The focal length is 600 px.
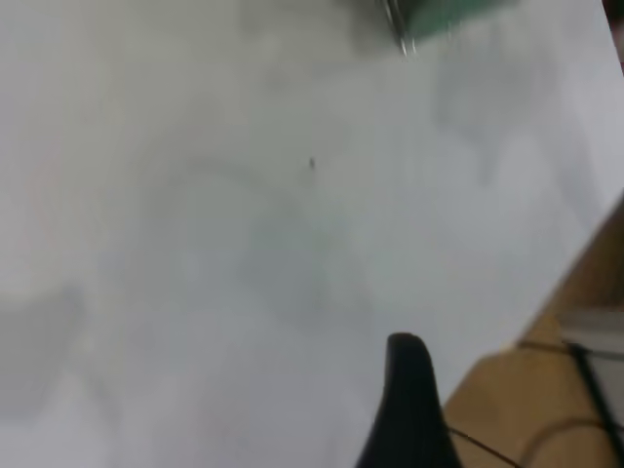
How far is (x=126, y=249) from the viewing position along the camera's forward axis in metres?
0.341

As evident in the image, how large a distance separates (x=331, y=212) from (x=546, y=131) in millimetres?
324

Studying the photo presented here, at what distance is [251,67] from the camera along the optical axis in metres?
0.398

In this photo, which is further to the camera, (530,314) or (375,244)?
(530,314)

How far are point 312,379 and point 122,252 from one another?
0.168 metres

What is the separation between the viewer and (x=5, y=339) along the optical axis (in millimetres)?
302

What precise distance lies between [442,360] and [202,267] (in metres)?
0.251

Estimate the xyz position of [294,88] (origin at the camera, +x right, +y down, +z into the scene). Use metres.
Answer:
(-0.017, -0.108, 0.421)

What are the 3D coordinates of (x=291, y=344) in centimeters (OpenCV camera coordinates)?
(-1.9, 7.2, 41.7)

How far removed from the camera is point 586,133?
2.309 ft

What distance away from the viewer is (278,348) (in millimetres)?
410

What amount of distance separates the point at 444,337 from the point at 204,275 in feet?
0.805

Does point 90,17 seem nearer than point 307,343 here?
Yes

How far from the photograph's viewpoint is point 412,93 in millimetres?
504

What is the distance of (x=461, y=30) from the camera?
1.810 feet

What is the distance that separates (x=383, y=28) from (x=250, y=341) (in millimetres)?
272

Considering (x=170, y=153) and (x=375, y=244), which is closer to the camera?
(x=170, y=153)

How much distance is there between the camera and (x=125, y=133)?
0.341 meters

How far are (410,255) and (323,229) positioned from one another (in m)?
0.099

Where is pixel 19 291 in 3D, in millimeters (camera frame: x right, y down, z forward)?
(-151, 25, 306)

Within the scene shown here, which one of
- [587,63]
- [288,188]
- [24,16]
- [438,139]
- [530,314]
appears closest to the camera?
[24,16]

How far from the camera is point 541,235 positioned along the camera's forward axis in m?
0.633

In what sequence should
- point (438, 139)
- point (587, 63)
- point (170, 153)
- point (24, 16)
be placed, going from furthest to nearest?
point (587, 63), point (438, 139), point (170, 153), point (24, 16)
